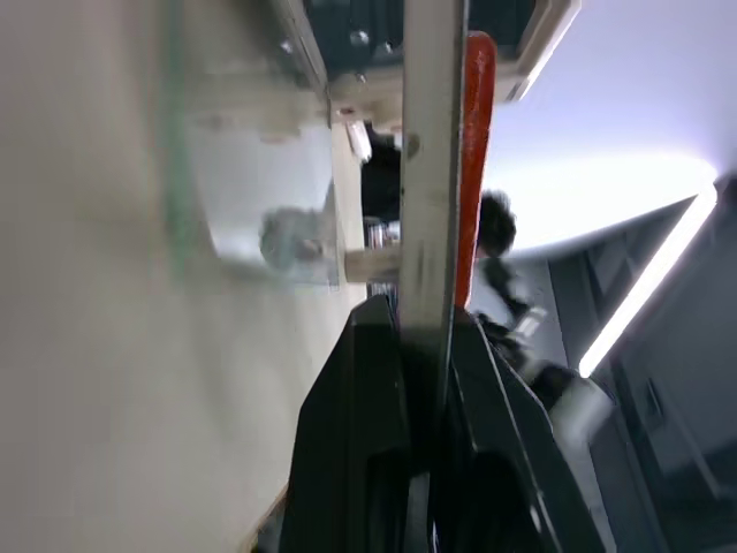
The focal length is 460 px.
depth at pixel (433, 444) ... 7 cm.
camera range to pixel (455, 211) ... 6 cm.
depth of pixel (439, 280) ... 6 cm.
depth reading for pixel (475, 341) ... 7 cm.
camera-to-pixel (395, 387) distance ... 6 cm.
depth of pixel (182, 298) ... 14 cm.
camera range to pixel (157, 205) ... 13 cm.
